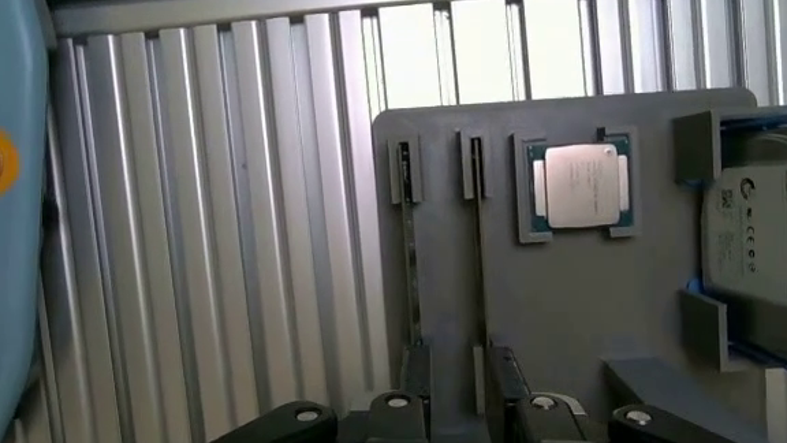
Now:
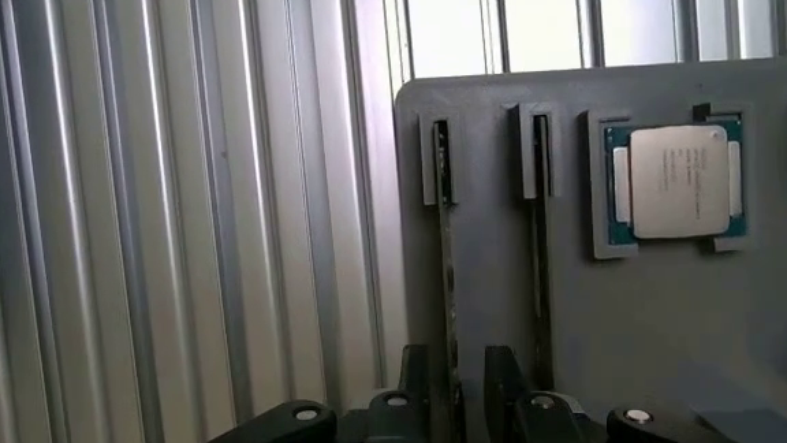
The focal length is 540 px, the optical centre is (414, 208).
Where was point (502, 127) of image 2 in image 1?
[451, 145]
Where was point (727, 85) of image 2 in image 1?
[618, 113]
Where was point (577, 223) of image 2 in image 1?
[509, 217]
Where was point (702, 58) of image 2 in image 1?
[606, 90]
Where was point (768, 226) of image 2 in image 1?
[654, 218]
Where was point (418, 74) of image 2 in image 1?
[390, 105]
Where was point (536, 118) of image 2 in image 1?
[472, 140]
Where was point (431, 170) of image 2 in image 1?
[396, 178]
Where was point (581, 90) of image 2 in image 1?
[509, 118]
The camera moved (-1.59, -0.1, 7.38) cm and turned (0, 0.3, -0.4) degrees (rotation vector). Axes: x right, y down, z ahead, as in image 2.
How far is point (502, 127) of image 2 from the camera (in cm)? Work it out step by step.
Same point in image 1: (451, 145)
Lens distortion: small
Corrected for the turn = (451, 145) rotated by (0, -0.3, 0.4) degrees = (449, 145)
Shift in x = 449 - 502 = -53 px
Pixels from centre = 449 - 414 = 35 px
Depth = (focal length * move right - pixels from centre * move ahead) / shift = (540 * (-1.59) - 35 * 7.38) / (-53) = (-858.6 - 258.3) / (-53) = -1116.9 / (-53) = 21.1 cm
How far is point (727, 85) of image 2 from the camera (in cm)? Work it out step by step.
Same point in image 1: (618, 113)
Lens distortion: small
Corrected for the turn = (618, 113) rotated by (0, -0.3, 0.4) degrees = (615, 115)
Shift in x = 615 - 727 = -112 px
Pixels from centre = 615 - 414 = 201 px
Depth = (focal length * move right - pixels from centre * move ahead) / shift = (540 * (-1.59) - 201 * 7.38) / (-112) = (-858.6 - 1483.38) / (-112) = -2341.98 / (-112) = 20.9 cm
